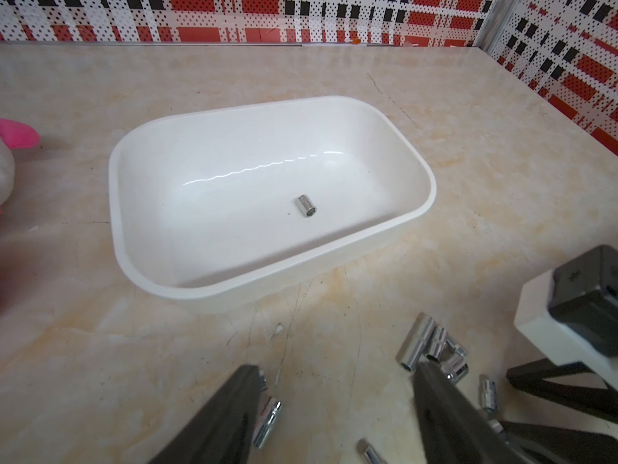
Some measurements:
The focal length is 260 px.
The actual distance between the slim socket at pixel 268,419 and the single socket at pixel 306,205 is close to 6.7 in.
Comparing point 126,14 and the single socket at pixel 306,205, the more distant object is point 126,14.
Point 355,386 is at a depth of 7.5 in.
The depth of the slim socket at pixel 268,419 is 6.9 in.
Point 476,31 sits 24.6 in from the camera.
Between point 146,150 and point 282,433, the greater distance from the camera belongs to point 146,150.
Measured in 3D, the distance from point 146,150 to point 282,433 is 8.9 in.
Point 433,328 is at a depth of 8.6 in.
